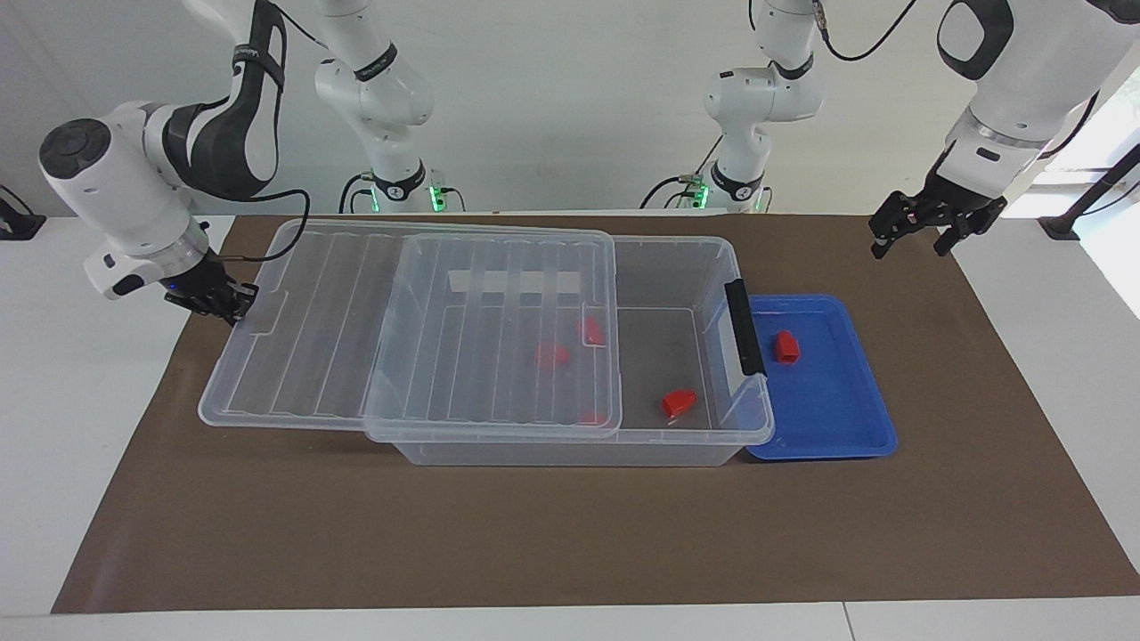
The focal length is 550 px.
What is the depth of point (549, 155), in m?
1.866
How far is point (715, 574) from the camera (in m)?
0.812
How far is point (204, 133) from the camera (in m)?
0.605
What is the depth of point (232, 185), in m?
0.629
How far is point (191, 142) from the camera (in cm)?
60.5
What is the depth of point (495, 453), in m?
0.914
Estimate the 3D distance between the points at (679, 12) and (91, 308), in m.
1.541
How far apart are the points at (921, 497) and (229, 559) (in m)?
1.081
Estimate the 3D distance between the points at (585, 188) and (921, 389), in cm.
130.8
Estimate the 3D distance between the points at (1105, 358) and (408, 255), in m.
1.337
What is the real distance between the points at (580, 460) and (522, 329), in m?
0.243
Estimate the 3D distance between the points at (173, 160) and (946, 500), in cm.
118.3
